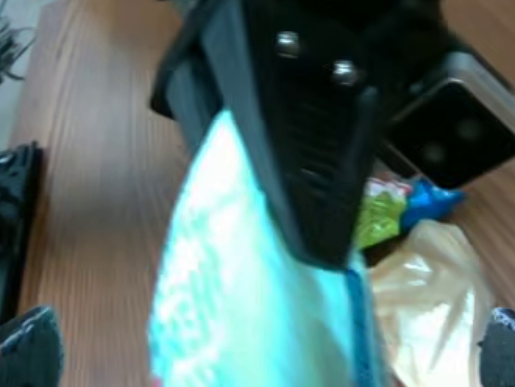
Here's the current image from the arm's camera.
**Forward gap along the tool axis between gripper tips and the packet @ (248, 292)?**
Approximately 1.5 cm.

